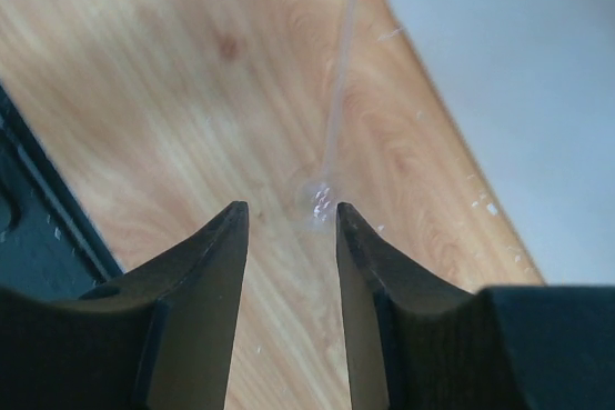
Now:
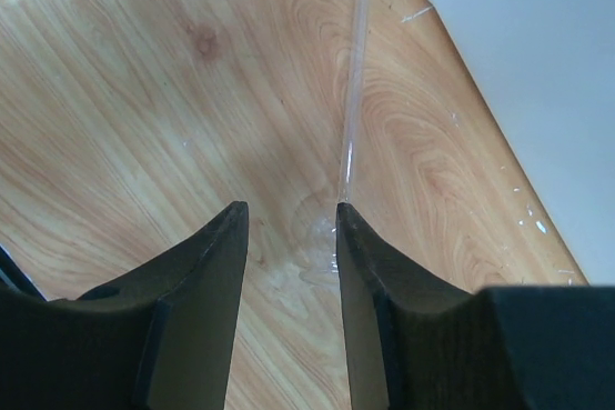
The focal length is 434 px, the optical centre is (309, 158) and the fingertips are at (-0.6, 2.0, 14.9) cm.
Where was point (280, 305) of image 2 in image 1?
[273, 251]
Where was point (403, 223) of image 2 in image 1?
[375, 196]
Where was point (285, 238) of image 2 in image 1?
[280, 198]
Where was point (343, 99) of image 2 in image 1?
[330, 95]
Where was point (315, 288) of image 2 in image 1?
[301, 239]
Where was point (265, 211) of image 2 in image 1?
[266, 176]
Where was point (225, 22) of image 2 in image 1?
[244, 33]
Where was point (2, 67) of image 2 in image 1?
[82, 56]
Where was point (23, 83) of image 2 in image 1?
[95, 68]
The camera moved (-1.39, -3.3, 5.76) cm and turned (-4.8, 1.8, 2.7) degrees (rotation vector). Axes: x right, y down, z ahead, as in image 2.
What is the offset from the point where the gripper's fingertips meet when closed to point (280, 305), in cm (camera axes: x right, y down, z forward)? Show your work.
In image 1: (273, 251)
Lens distortion: small
Corrected for the turn = (273, 251) rotated by (4.8, -1.8, -2.7) degrees = (263, 216)
Parallax in y = 216 - 305 = -89 px
Pixels from centre = 216 - 158 = 58 px
Depth = (focal length * move down - pixels from centre * move ahead) / parallax = (434 * (-3.3) - 58 * 5.76) / (-89) = (-1432.2 - 334.08) / (-89) = -1766.28 / (-89) = 19.8 cm
Right of the camera = (x - centre x) * depth / focal length = (280 - 309) * 19.8 / 434 = -1.3 cm
Down from the camera = (y - centre y) * depth / focal length = (305 - 158) * 19.8 / 434 = 6.7 cm
Offset = (right, down, depth) - fingertips = (-1.3, 6.7, 19.8) - (-0.6, 2.0, 14.9) = (-0.7, 4.7, 4.9) cm
Between the fingers? no
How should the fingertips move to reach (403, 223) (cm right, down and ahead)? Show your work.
In image 1: (375, 196)
Lens distortion: small
Corrected for the turn = (375, 196) rotated by (4.8, -1.8, -2.7) degrees = (362, 157)
Parallax in y = 157 - 223 = -66 px
Pixels from centre = 157 - 158 = -1 px
Depth = (focal length * move down - pixels from centre * move ahead) / parallax = (434 * (-3.3) - (-1) * 5.76) / (-66) = (-1432.2 - (-5.76)) / (-66) = -1426.44 / (-66) = 21.6 cm
Right of the camera = (x - centre x) * depth / focal length = (403 - 309) * 21.6 / 434 = 4.7 cm
Down from the camera = (y - centre y) * depth / focal length = (223 - 158) * 21.6 / 434 = 3.2 cm
Offset = (right, down, depth) - fingertips = (4.7, 3.2, 21.6) - (-0.6, 2.0, 14.9) = (5.3, 1.2, 6.7) cm
Between the fingers? no
